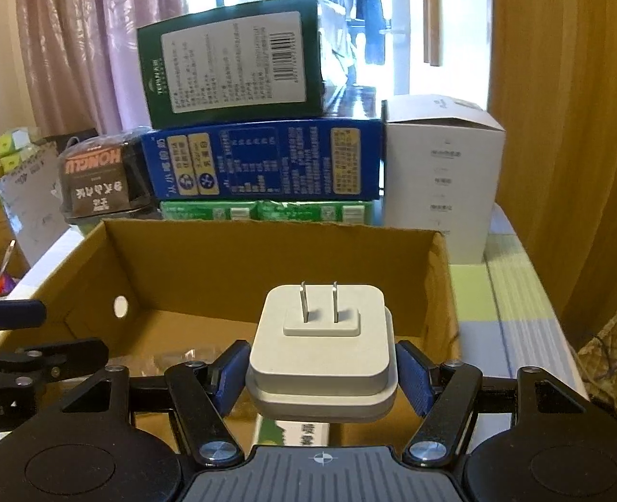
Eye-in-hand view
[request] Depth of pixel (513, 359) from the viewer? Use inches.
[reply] about 12.1 inches
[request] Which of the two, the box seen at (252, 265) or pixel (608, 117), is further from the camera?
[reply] pixel (608, 117)
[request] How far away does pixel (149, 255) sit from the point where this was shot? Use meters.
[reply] about 0.348 meters
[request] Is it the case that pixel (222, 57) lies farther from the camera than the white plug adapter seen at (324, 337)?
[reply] yep
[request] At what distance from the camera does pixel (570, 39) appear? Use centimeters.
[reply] about 37.8 centimeters
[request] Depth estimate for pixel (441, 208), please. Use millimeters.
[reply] about 391 millimeters
